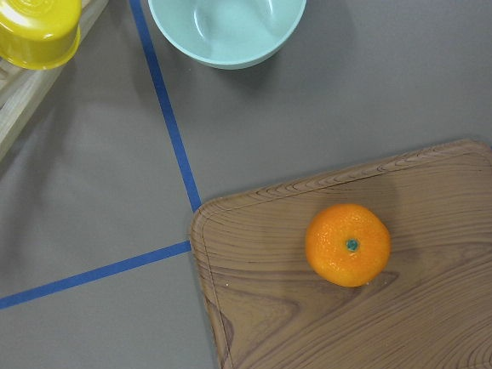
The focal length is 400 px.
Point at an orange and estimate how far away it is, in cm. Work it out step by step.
Position in the image: (346, 240)
Edges: (317, 214), (376, 274)
Size in the image = sqrt((376 - 317)^2 + (274 - 214)^2) = 84 px
True size: about 6.9 cm
Depth = focal length * true size / size in the image = 400 * 6.9 / 84 = 32.9 cm
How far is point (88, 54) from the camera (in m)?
0.391
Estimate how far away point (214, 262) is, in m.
0.371
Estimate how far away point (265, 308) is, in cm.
36.9
